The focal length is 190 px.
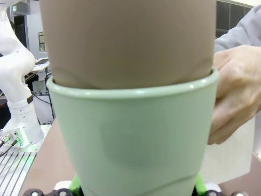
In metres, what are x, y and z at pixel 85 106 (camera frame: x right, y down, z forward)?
(-0.015, 0.003, 0.064)

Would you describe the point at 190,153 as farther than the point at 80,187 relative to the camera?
No

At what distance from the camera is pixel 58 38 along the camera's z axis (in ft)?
0.20

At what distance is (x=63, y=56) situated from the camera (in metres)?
0.06

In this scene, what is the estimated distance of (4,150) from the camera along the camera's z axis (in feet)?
2.20

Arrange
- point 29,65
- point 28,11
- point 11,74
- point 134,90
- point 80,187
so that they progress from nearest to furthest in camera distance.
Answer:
point 134,90, point 80,187, point 11,74, point 29,65, point 28,11

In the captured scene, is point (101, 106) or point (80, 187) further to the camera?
point (80, 187)

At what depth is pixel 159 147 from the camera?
0.07m

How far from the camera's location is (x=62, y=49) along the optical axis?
0.06 m

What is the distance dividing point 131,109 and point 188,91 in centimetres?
2.0

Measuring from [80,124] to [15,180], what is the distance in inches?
27.18

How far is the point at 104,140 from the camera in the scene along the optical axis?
0.07 m

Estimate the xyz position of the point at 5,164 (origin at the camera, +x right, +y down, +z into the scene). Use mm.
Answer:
(-506, 267, 628)

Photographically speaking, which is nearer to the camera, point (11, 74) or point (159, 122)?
point (159, 122)

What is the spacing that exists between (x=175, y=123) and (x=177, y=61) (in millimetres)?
22

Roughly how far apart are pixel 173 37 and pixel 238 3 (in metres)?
7.92

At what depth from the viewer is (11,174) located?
0.58m

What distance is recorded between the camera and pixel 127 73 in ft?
0.20

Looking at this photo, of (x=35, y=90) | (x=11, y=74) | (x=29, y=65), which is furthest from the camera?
(x=35, y=90)

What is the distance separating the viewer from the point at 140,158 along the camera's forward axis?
69mm

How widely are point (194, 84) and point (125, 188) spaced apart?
5.1 cm

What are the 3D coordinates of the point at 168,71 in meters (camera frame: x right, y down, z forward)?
(0.013, -0.009, 0.062)

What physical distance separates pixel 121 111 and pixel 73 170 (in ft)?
1.42
